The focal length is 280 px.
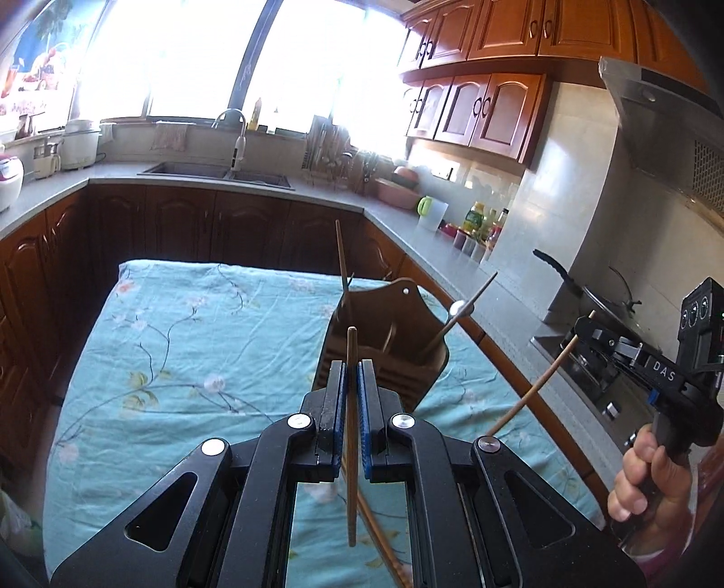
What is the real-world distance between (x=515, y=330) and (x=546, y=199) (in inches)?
20.27

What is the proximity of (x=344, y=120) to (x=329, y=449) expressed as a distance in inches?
82.13

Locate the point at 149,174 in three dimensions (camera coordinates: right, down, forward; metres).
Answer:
(-0.933, -0.575, 0.972)

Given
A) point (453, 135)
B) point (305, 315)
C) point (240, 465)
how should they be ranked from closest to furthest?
point (240, 465) → point (305, 315) → point (453, 135)

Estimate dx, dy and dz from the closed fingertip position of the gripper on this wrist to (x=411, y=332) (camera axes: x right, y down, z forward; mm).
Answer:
(84, 12, 231)

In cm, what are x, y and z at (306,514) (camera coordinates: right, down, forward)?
(-4.4, 22.8, 22.5)

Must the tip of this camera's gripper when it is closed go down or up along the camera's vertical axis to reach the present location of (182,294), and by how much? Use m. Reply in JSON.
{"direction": "up", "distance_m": 0.040}

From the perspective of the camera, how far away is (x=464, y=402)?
44.0cm

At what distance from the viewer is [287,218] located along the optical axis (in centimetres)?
126.5

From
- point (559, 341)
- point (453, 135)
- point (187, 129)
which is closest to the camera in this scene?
point (559, 341)

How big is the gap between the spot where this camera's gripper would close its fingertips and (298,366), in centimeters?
30.6

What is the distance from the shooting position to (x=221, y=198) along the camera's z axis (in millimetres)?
1112

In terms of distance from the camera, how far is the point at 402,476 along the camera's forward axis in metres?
0.065

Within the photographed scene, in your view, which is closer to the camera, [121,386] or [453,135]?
[121,386]

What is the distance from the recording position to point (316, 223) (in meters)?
1.324

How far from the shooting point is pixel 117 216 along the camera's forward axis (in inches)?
37.19

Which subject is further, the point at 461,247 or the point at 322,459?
the point at 461,247

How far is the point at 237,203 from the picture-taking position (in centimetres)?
115.1

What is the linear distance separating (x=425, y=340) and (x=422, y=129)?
1464mm

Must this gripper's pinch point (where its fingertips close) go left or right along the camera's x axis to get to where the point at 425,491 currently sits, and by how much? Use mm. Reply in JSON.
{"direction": "right", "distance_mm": 17}

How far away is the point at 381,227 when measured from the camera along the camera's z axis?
46.25 inches

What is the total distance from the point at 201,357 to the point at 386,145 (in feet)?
6.633

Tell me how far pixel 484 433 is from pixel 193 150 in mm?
1879

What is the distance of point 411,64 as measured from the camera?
1.230 metres

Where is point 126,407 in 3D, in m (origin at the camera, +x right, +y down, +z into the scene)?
(-0.273, 0.137, 0.243)

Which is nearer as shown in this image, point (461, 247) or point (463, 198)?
point (461, 247)

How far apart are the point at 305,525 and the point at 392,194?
67.51 inches
